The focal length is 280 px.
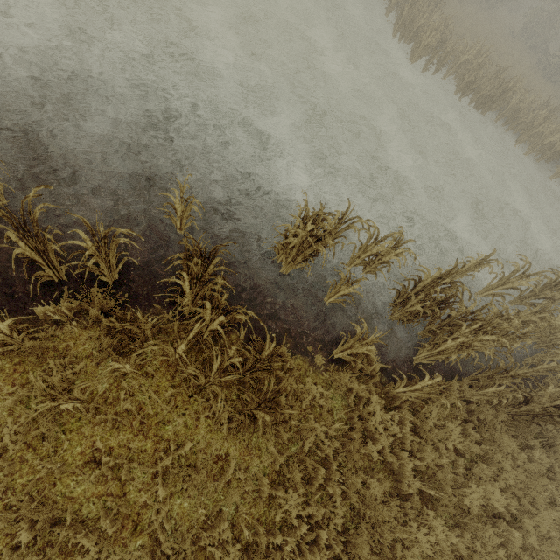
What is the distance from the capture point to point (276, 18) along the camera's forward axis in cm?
1174

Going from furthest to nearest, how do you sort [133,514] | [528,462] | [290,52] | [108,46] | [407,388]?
[290,52] → [108,46] → [528,462] → [407,388] → [133,514]

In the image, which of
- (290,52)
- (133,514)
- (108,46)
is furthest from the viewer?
(290,52)

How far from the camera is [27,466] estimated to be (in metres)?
3.57

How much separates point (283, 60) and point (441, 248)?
8.93 metres

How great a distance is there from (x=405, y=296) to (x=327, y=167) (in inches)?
182

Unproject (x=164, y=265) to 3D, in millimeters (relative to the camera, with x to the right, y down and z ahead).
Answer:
(-2201, -276, 5355)

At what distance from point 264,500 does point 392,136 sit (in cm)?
1218

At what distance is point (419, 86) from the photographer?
1402cm

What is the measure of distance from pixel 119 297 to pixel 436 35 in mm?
18180

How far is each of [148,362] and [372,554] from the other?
15.3 feet

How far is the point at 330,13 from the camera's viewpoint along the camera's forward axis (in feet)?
45.9

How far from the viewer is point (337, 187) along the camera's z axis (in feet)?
27.5

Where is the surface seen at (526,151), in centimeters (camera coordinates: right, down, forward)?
(1299, -676, 1477)

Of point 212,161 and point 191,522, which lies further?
point 212,161

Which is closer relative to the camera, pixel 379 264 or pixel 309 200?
pixel 379 264

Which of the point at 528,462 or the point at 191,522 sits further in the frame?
the point at 528,462

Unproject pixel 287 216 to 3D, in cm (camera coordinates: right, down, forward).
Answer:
(19, -161, 711)

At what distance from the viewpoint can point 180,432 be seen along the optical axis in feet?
14.1

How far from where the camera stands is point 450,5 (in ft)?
69.3

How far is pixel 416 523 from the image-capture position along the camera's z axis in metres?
4.32

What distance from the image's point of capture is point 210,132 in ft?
24.4
